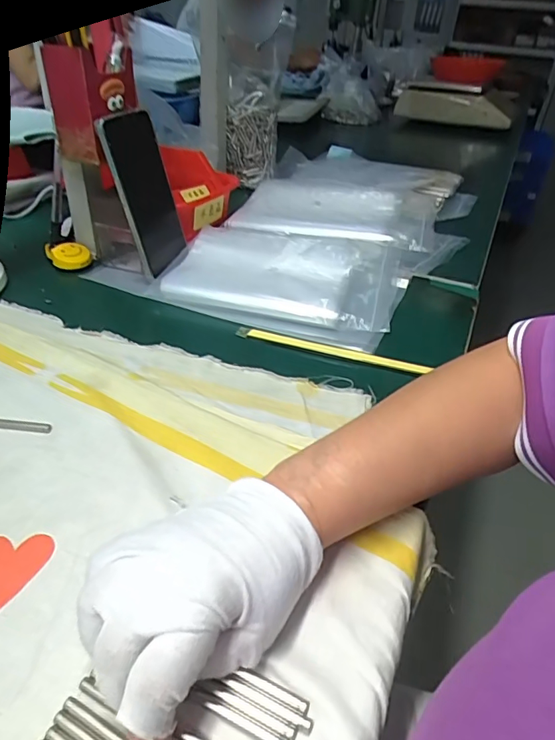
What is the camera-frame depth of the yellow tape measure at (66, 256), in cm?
56.8
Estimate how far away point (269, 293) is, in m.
0.54
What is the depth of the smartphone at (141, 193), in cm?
53.1
